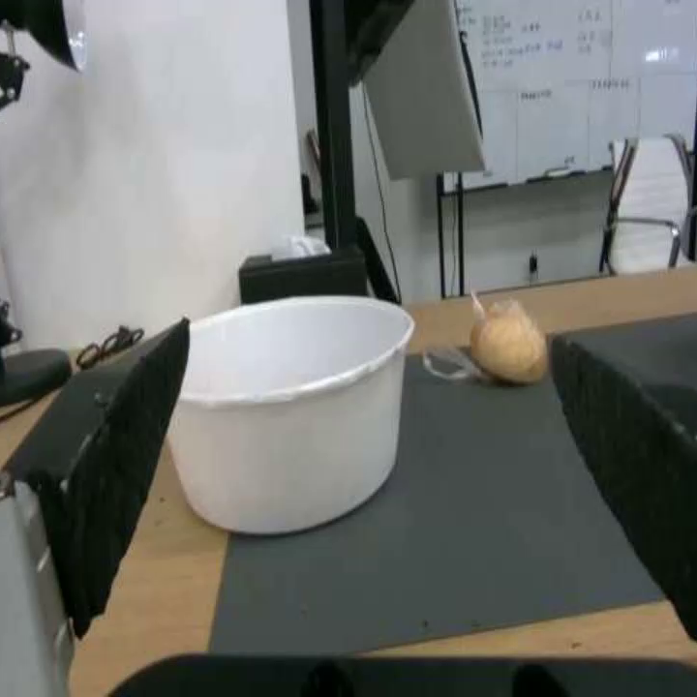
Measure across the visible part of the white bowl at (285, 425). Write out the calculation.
Real size: about 21.5 cm
Edge pixels: (270, 532), (303, 298)
Size in the image = sqrt((303 - 270)^2 + (532 - 298)^2) = 236 px
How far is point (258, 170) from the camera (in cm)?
82.0
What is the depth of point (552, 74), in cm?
280.9
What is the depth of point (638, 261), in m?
2.285
